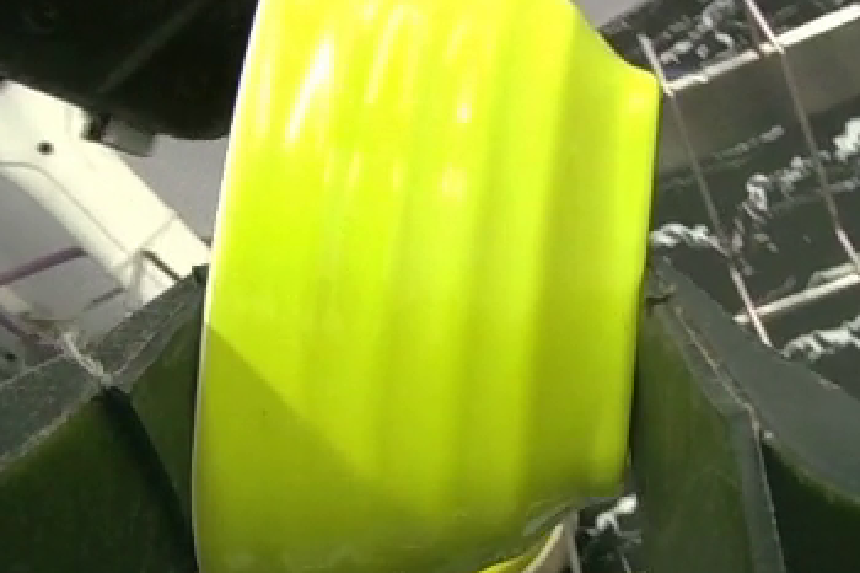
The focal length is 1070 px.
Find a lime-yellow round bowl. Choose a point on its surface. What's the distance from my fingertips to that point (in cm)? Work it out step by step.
Where the fingertips would meet: at (432, 281), depth ~ 14.9 cm
Lime-yellow round bowl: at (438, 148), depth ~ 11.4 cm
Ahead = object depth - fingertip depth = 11.4 - 14.9 = -3.5 cm
Right of the fingertips ~ 0.3 cm
Down from the fingertips ~ -1.8 cm
Total distance = sqrt(ahead**2 + right**2 + down**2) = sqrt((-3.5)**2 + 0.3**2 + (-1.8)**2) = 3.9 cm
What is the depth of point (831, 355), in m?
0.630
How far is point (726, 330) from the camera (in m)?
0.112
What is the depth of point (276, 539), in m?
0.113
